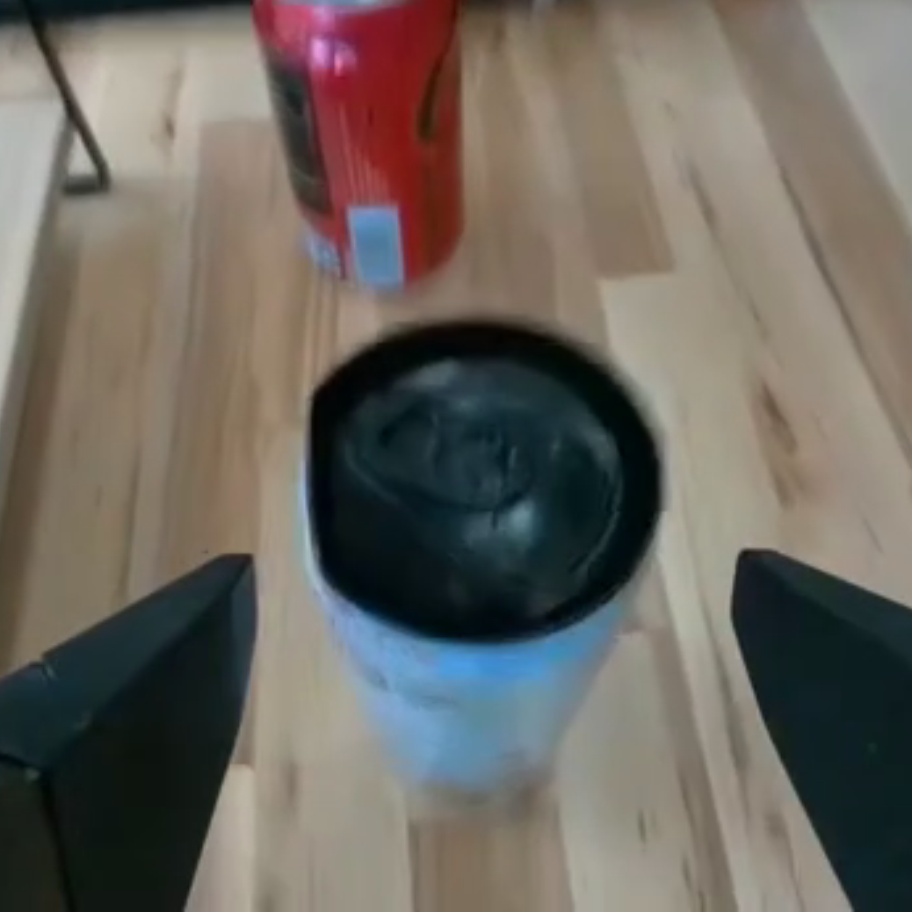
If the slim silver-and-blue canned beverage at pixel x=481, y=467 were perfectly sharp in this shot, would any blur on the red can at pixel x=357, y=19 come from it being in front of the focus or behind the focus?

behind the focus

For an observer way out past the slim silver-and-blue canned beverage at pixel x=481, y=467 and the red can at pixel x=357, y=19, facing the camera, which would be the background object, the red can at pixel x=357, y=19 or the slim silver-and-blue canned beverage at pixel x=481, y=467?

the slim silver-and-blue canned beverage

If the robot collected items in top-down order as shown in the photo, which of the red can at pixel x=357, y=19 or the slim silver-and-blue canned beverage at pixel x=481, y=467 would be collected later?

the slim silver-and-blue canned beverage

